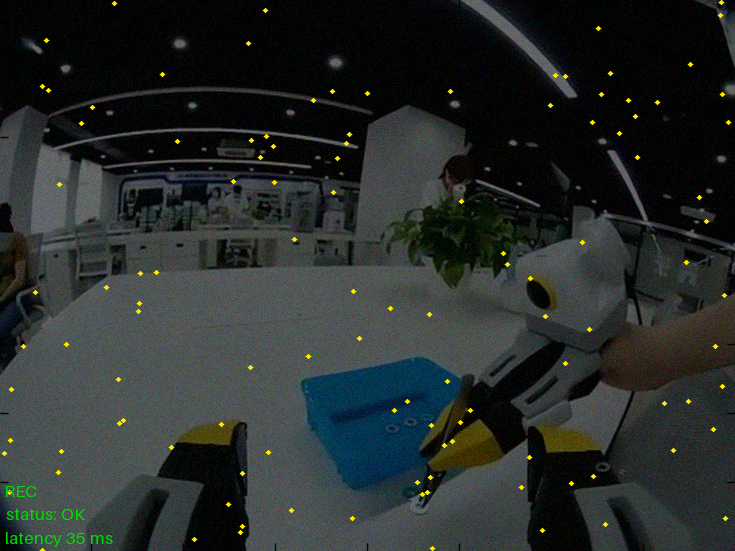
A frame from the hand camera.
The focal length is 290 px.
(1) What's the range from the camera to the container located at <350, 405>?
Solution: The depth of the container located at <350, 405> is 29.9 cm.
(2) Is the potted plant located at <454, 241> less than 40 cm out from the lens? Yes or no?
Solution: no
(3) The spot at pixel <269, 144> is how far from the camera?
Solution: The spot at pixel <269, 144> has a depth from the camera of 463.3 cm.
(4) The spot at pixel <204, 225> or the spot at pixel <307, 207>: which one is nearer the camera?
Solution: Comparing how far the spot at pixel <204, 225> and the spot at pixel <307, 207> are from the camera, the nearer is the spot at pixel <307, 207>.
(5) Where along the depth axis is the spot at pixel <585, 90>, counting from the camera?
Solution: The distance from the camera to the spot at pixel <585, 90> comes out to 169.1 cm.
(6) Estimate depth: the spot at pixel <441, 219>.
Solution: From where the picture was taken, the spot at pixel <441, 219> is about 75.6 cm away.
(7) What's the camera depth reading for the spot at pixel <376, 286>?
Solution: In this image, the depth of the spot at pixel <376, 286> is roughly 93.4 cm.
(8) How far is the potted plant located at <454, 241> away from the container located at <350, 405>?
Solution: The segment joining the potted plant located at <454, 241> and the container located at <350, 405> has a length of 52.3 cm.
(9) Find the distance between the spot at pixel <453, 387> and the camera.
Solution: From the look of it, the spot at pixel <453, 387> is 29.9 cm from the camera.
